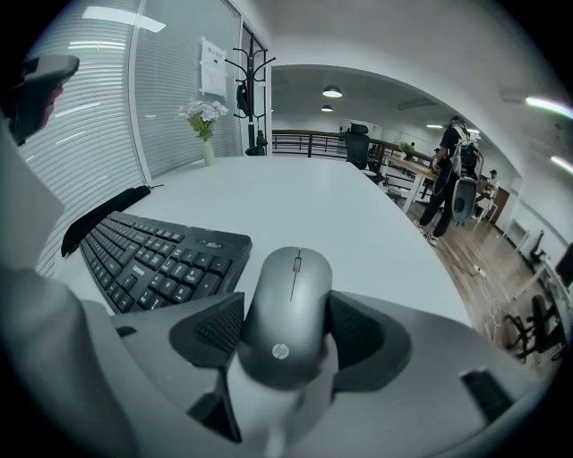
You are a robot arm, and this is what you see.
> Work out how far pixel (256, 300) is from the camera's viewpoint.
A: 4.6cm
B: 2.4cm
C: 8.7cm
D: 16.5cm
C: 8.7cm
> Work out how far pixel (185, 178) is from the camera's viewpoint.
A: 93.2cm
B: 31.6cm
C: 65.0cm
D: 45.3cm
D: 45.3cm
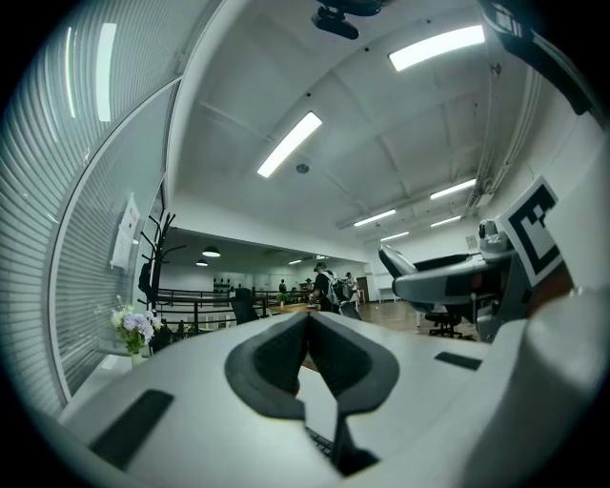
> Work out how far pixel (235, 166) is from the camera's viewpoint.
A: 255.5cm
B: 131.0cm
C: 67.2cm
A: 255.5cm
> Work out how far pixel (363, 149) is from the camera's viewpoint.
A: 633.5cm
B: 399.5cm
C: 251.9cm
D: 1004.6cm
C: 251.9cm
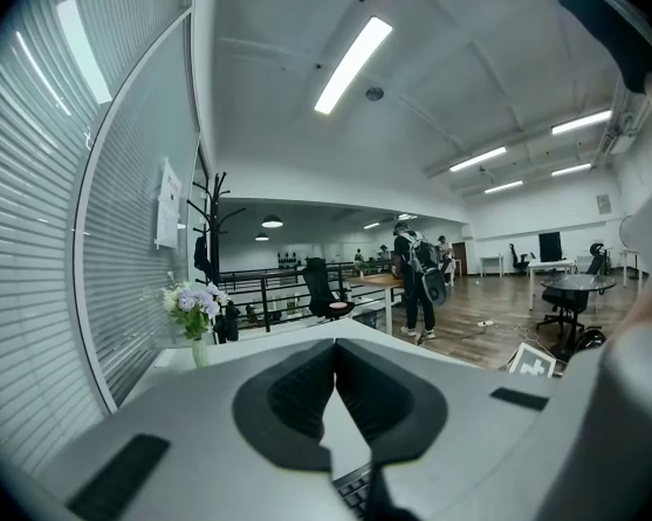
> Work out how far pixel (440, 121) is from the camera's viewpoint.
A: 240.9cm
B: 521.2cm
A: 240.9cm
> Work out how far pixel (474, 137) is from the camera's viewpoint.
A: 265.1cm
B: 159.9cm
C: 58.2cm
D: 96.5cm
A: 265.1cm
